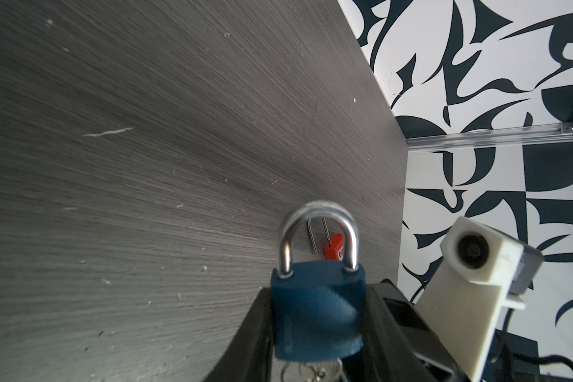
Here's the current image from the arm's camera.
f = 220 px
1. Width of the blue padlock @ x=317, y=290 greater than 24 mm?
Yes
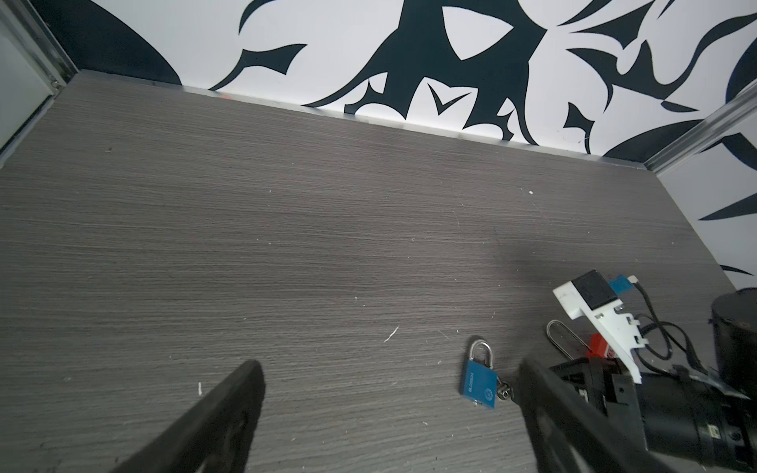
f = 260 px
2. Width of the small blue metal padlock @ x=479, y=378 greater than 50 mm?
No
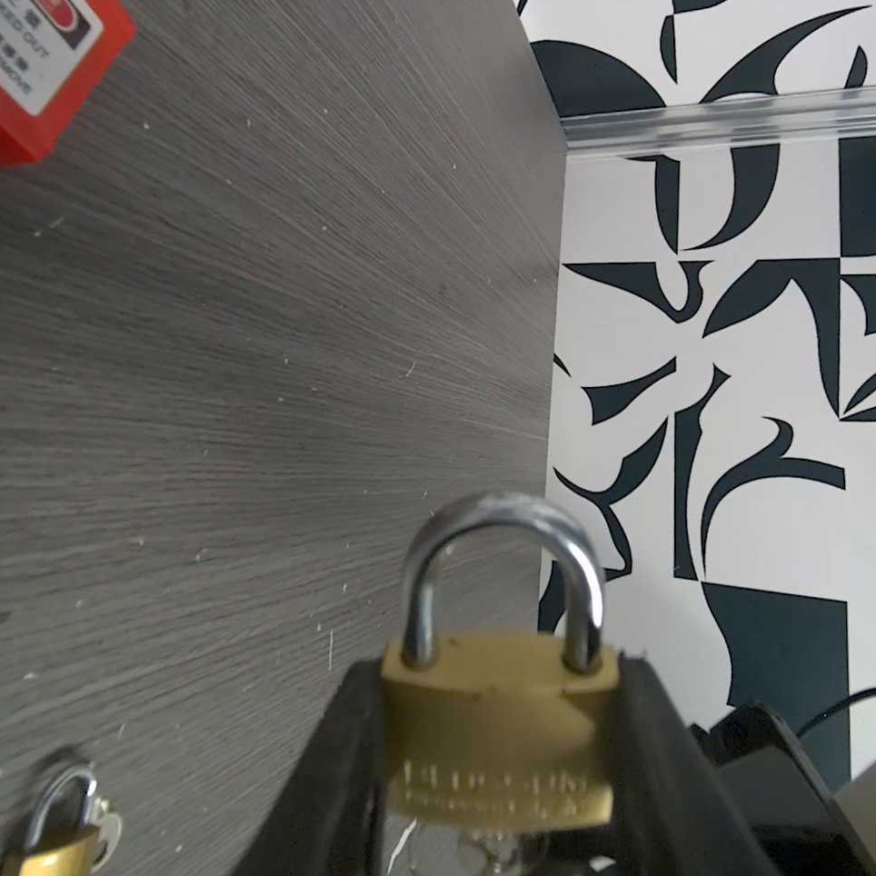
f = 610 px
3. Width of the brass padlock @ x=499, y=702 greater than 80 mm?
No
